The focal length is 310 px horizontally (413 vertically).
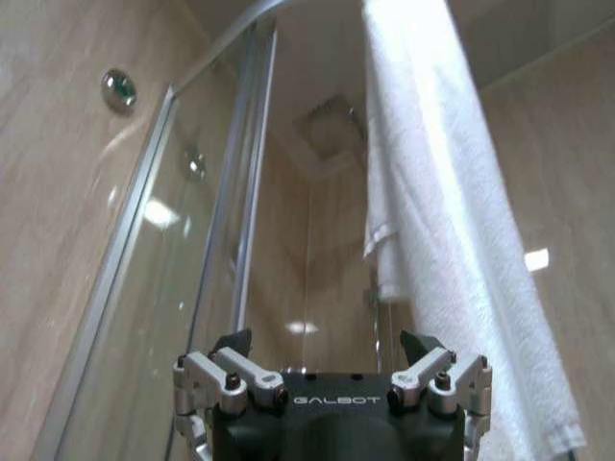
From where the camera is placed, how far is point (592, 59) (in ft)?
3.565

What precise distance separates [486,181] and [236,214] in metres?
0.403

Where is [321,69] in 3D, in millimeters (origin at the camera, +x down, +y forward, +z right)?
(-400, 999, 37)

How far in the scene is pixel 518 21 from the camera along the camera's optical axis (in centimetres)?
109.7

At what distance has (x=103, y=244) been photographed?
30.70 inches

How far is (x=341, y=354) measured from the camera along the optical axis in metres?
1.246

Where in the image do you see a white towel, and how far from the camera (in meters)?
(452, 239), 0.398 meters

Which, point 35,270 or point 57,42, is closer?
point 35,270

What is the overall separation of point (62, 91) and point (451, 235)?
912 mm

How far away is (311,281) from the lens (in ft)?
4.771

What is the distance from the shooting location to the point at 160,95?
1.007 m

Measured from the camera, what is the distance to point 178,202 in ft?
2.632

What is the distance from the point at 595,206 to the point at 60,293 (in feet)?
4.719

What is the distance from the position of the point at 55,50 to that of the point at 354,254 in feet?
3.578

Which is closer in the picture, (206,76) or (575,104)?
(206,76)

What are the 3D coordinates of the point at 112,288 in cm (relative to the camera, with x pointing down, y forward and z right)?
(9.2, 74.2, -46.7)

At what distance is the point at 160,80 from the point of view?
3.350ft

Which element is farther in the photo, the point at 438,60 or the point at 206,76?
the point at 206,76
